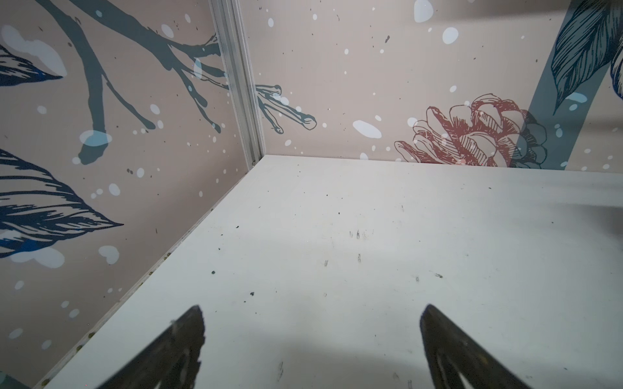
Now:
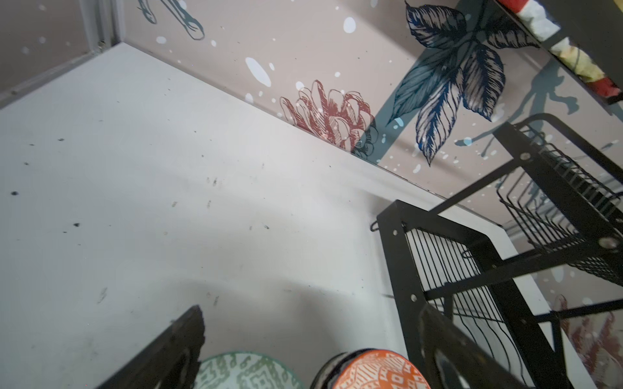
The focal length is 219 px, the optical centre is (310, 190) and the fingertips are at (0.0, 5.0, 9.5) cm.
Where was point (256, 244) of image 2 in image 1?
[433, 299]
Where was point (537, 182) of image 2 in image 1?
out of view
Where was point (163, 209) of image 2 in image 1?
[316, 271]
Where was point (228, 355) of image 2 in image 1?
out of view
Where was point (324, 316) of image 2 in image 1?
out of view
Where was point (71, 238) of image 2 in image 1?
[249, 308]
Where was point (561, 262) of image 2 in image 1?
out of view
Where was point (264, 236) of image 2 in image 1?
[440, 287]
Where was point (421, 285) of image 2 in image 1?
out of view
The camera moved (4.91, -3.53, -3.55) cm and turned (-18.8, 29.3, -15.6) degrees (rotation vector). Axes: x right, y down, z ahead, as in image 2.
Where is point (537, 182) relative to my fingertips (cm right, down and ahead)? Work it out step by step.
Match in image 1: out of view, so can't triangulate
Depth ≈ 21.8 cm
Right of the camera ≈ 22.8 cm
Down from the camera ≈ -0.7 cm
Offset = (right, down, depth) - fingertips = (22.8, -0.7, 21.8) - (0.0, 5.0, 9.5) = (22.8, -5.7, 12.3) cm
Between the fingers? no
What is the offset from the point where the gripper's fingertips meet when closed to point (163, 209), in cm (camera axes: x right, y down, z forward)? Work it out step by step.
Match in image 1: (316, 271)
Lens distortion: small, but non-square pixels can throw off triangulation
Depth ≈ 26.5 cm
Right of the camera = (x - centre x) · depth / focal length = (163 - 310) · 26.5 / 219 = -17.8 cm
Down from the camera = (y - centre y) · depth / focal length = (209 - 190) · 26.5 / 219 = 2.3 cm
Offset = (right, down, depth) - fingertips = (-17.8, 2.3, 26.5) - (0.0, 5.0, 9.5) = (-17.8, -2.7, 17.0) cm
Between the fingers? no
